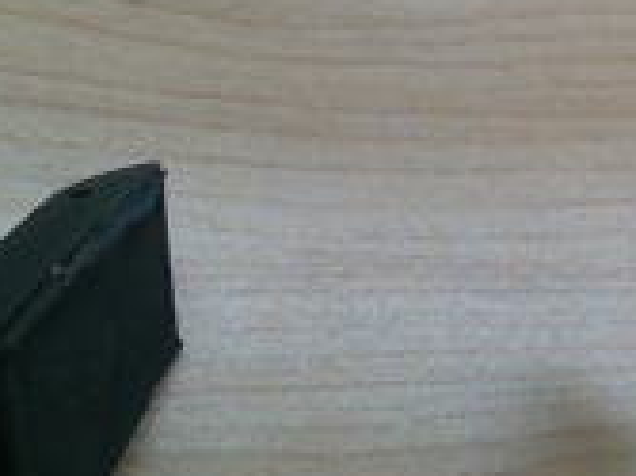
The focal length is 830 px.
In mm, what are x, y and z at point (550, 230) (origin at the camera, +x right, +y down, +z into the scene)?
(35, -1, 123)

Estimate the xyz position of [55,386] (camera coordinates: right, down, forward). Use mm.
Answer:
(-21, 12, 72)

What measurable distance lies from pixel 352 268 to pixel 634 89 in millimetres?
62

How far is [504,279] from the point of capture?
118mm

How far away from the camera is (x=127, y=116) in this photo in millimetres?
118

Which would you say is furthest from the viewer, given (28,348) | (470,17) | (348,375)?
(470,17)

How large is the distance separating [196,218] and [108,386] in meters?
0.04

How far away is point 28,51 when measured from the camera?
119mm

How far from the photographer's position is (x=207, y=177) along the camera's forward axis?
0.12m

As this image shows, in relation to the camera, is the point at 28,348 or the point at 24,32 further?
the point at 24,32

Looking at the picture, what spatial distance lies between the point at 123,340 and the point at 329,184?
0.152 ft

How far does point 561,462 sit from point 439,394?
0.061 ft

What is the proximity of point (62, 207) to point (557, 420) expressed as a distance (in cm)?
6.9

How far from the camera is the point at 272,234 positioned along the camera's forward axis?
0.12 meters

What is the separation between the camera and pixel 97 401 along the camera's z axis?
78 millimetres

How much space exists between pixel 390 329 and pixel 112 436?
0.04 metres

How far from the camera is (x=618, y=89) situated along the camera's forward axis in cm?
13.7

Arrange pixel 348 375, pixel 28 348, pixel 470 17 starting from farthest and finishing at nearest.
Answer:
pixel 470 17 > pixel 348 375 > pixel 28 348

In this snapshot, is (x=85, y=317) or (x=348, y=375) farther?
(x=348, y=375)

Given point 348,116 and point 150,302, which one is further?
point 348,116

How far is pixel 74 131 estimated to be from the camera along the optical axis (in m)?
0.12

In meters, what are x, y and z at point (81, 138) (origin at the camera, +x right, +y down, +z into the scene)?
(-0.031, -0.014, 0.116)

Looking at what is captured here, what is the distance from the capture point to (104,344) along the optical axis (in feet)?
0.26
